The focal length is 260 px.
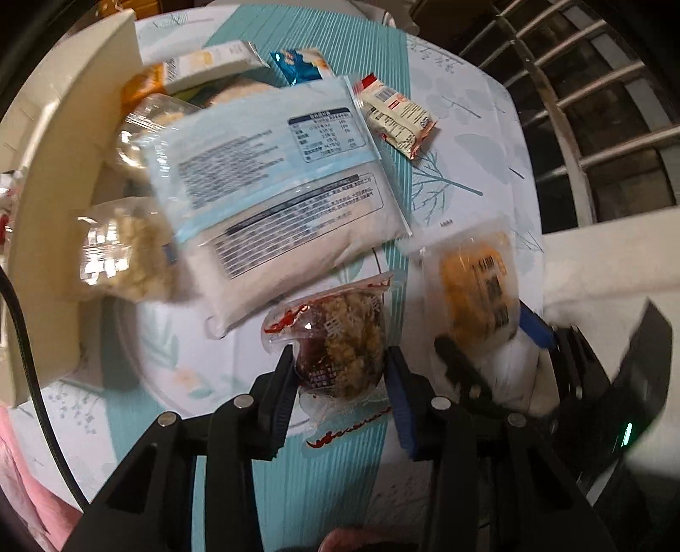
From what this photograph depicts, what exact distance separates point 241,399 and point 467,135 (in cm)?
30.4

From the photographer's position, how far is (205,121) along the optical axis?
0.362ft

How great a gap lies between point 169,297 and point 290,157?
0.388 ft

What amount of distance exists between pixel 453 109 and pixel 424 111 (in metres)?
0.071

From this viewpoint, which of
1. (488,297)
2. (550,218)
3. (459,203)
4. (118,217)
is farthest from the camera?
(550,218)

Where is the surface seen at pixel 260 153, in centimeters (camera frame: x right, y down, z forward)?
(-4.3, -7.4, 12.5)

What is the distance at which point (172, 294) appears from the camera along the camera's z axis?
5.91 inches

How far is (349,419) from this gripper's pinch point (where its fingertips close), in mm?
41

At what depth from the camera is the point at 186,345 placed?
0.151 metres

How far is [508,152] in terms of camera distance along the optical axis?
0.797ft

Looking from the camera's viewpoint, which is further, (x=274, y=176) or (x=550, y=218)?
(x=550, y=218)

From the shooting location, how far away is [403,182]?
19.8cm

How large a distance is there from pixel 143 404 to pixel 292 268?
0.152 metres

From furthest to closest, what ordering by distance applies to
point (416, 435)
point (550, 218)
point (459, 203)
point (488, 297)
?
point (550, 218), point (459, 203), point (488, 297), point (416, 435)

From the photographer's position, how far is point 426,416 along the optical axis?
0.232 feet

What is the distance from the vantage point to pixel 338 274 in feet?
0.590

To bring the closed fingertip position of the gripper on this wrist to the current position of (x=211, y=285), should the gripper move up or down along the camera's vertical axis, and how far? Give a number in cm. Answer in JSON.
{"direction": "up", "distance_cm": 3.6}

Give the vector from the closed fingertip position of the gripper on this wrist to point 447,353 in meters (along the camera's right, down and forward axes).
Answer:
(0.071, 0.008, 0.026)

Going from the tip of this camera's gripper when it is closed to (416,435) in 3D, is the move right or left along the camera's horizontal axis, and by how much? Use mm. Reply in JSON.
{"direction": "right", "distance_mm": 23}

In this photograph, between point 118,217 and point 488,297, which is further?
point 488,297

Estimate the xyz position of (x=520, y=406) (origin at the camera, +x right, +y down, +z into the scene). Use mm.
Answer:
(214, 139, 230)

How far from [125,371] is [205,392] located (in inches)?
2.63

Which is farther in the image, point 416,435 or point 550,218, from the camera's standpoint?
point 550,218

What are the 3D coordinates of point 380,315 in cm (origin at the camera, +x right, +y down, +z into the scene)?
(1.8, 1.2, 11.1)

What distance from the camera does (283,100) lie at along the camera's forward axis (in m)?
0.124

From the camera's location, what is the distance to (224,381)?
15.6 centimetres

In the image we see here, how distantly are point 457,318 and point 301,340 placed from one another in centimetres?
11.3
